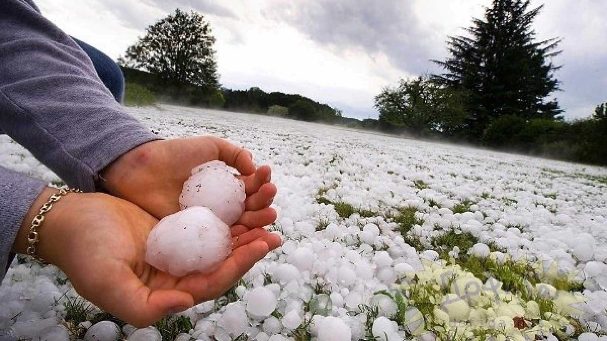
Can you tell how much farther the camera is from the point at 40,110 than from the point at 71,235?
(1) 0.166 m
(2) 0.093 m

2

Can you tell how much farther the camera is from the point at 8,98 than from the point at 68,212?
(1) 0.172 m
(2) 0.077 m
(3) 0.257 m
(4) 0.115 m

2

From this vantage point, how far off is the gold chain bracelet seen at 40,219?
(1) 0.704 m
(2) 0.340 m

2

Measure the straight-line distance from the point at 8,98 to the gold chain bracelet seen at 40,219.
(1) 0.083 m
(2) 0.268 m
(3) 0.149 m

3

